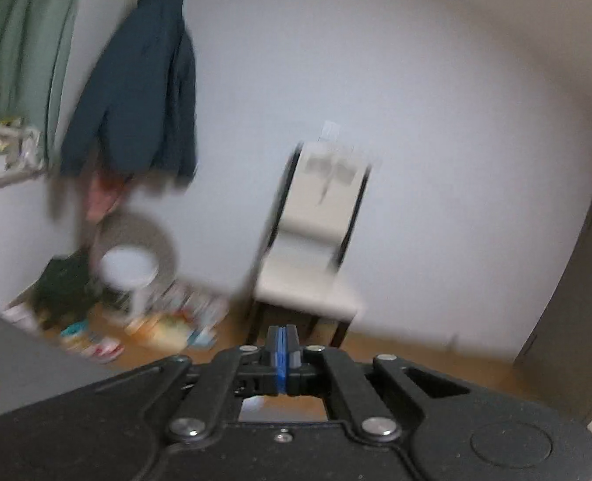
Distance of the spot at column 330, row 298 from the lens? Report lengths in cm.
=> 120.9 cm.
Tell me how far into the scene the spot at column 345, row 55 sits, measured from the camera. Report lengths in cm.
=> That's 135.1 cm.
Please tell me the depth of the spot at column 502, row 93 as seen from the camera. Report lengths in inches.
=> The spot at column 502, row 93 sits about 56.4 in away.
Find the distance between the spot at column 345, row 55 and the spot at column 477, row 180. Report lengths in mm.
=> Roughly 939 mm in a straight line.
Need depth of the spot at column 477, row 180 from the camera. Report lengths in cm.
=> It's about 155.1 cm away.
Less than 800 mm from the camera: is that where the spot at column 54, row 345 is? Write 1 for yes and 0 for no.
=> 1
